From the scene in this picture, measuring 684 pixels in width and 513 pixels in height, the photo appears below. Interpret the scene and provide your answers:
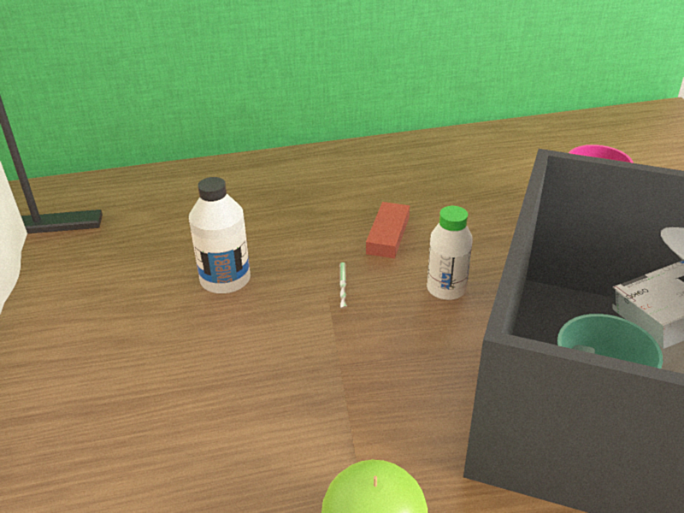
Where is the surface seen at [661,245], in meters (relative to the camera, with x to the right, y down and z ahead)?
(0.336, -0.011, 0.770)

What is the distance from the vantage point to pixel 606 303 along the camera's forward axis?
822 mm

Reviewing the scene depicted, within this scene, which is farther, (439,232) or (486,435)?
(439,232)

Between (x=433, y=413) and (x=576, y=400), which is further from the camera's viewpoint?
(x=433, y=413)

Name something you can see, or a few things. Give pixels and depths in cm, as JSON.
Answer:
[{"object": "bottle", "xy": [219, 238], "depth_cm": 80.4}, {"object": "block", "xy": [387, 230], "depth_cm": 91.3}]

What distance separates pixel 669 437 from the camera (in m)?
0.538

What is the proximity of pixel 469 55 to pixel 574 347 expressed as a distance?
1.939ft

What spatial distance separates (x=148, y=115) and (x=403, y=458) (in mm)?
653

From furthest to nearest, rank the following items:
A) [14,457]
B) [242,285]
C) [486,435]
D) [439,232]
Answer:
1. [242,285]
2. [439,232]
3. [14,457]
4. [486,435]

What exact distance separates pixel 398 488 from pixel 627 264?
399 mm

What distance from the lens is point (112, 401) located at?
0.725m

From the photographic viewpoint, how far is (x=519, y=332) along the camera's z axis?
2.584 feet

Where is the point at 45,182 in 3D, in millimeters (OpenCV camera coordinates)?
(-425, -106, 1049)

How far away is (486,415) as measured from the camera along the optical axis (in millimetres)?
590

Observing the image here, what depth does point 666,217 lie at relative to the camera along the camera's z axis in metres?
0.750

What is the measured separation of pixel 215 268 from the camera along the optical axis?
2.718ft

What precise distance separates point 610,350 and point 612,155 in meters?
0.307

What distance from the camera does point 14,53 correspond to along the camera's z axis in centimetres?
97.1
